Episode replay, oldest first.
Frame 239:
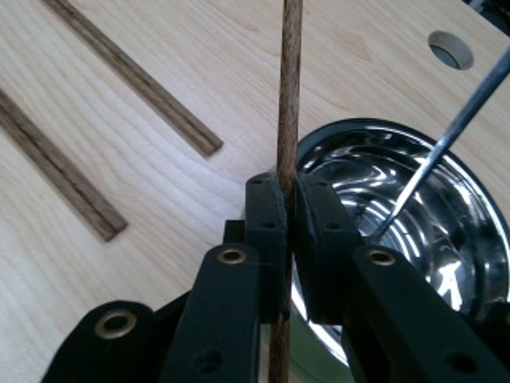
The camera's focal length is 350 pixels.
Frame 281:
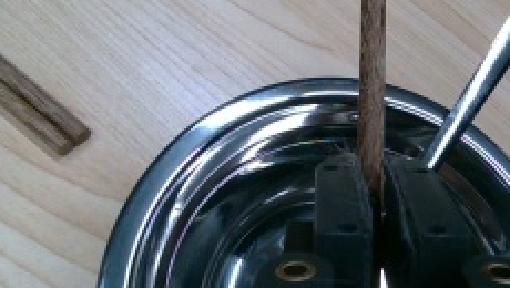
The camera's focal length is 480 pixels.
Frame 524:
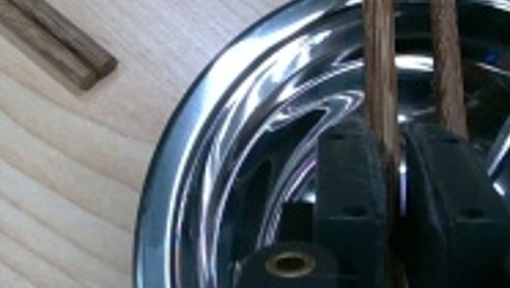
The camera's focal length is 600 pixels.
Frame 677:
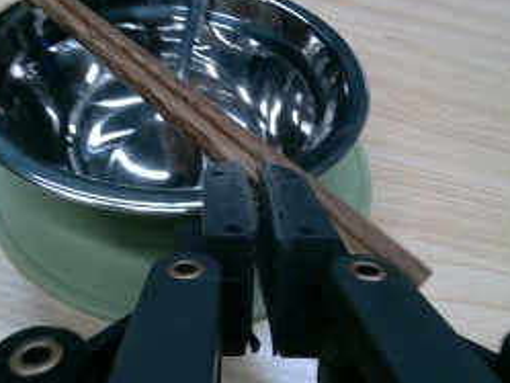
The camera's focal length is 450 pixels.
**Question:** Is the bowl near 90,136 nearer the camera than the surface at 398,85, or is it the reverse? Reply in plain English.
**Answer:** The bowl near 90,136 is closer.

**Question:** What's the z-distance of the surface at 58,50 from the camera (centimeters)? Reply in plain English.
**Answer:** I'd estimate 17.0 centimeters.

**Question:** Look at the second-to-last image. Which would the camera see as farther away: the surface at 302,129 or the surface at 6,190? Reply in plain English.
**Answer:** The farther one is the surface at 6,190.

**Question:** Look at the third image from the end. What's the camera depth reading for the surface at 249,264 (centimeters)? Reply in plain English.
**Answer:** Close to 16.5 centimeters.

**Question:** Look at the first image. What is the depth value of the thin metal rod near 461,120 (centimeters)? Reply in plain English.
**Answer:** Roughly 19.3 centimeters from the viewpoint.

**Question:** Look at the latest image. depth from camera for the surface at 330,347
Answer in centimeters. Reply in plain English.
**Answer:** About 7.7 centimeters.

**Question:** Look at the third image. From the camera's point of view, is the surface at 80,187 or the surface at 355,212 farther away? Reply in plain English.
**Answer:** The surface at 80,187, it's more distant.

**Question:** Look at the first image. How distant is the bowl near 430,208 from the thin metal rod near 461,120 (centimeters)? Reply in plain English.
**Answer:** Close to 5.3 centimeters.

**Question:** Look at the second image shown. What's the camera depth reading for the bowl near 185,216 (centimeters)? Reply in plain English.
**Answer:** About 13.8 centimeters.

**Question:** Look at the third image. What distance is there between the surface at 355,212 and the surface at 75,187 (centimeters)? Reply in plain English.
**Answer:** The distance is about 11.6 centimeters.

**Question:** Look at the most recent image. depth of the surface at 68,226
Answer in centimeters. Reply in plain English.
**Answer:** 15.6 centimeters or so.

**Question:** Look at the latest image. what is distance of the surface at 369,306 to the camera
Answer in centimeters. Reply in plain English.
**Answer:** 6.5 centimeters from the camera.

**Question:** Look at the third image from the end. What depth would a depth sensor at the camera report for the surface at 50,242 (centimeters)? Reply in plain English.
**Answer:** Close to 17.4 centimeters.

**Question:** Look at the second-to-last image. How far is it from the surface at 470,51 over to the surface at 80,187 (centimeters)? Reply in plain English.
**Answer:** They're about 11.4 centimeters apart.

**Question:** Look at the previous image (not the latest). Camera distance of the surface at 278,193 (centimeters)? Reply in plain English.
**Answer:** Roughly 14.6 centimeters from the viewpoint.

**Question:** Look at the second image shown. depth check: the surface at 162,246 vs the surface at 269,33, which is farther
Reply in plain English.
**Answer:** Looks like the surface at 269,33.

